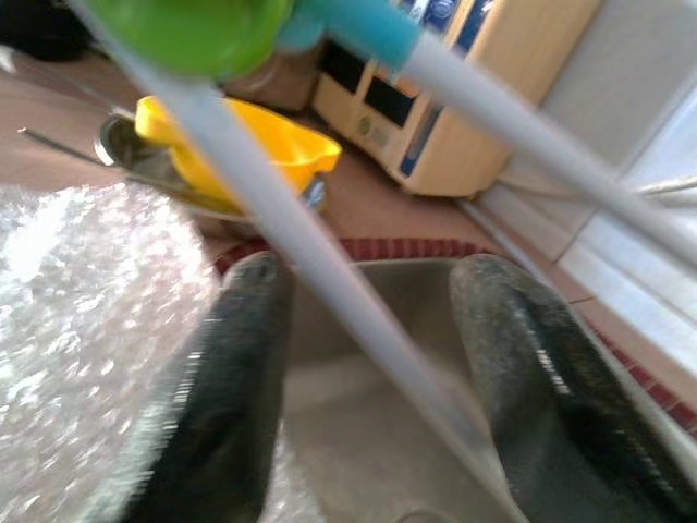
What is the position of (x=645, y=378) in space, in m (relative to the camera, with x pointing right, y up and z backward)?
(0.249, -0.105, -0.362)

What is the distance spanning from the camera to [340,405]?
1.387 feet

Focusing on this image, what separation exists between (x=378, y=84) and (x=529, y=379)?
445 millimetres

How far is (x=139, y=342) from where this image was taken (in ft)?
0.534

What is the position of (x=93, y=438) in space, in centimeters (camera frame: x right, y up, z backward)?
(-7.7, -5.6, -13.0)

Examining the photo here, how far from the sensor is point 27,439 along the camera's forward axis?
12.5 cm

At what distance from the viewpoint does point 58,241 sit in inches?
7.61

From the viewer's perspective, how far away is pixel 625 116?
0.441 m

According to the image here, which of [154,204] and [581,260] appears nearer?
[154,204]

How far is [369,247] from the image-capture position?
370 mm

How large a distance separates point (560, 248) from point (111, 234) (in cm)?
45.3

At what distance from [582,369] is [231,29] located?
0.229 ft

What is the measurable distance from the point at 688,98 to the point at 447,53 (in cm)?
46.0

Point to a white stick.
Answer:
(272, 207)

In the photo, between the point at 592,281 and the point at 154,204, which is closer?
the point at 154,204

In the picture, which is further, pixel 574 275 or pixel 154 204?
pixel 574 275

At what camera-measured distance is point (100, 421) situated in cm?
13.5

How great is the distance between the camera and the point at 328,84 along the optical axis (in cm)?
53.1
